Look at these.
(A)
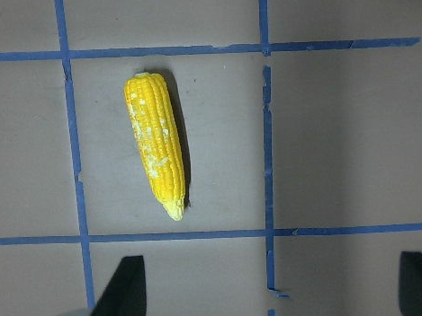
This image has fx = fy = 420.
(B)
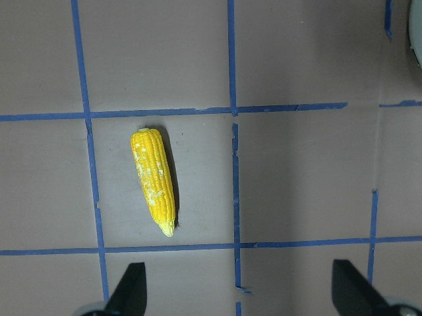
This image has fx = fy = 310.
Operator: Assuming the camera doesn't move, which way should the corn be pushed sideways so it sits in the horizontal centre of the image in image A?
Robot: Right.
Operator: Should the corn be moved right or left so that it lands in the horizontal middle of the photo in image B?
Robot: Right.
